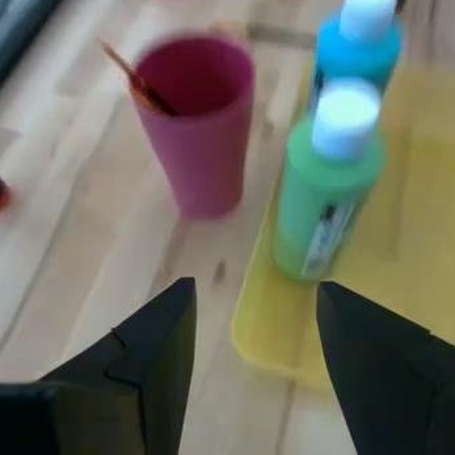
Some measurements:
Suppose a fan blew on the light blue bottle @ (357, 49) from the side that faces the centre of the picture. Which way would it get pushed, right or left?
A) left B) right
B
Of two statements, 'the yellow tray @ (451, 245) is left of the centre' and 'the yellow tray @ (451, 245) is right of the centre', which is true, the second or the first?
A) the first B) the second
B
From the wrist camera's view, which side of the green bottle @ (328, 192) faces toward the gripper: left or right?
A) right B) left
B
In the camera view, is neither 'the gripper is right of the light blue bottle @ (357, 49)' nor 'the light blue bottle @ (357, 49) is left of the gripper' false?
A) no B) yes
A
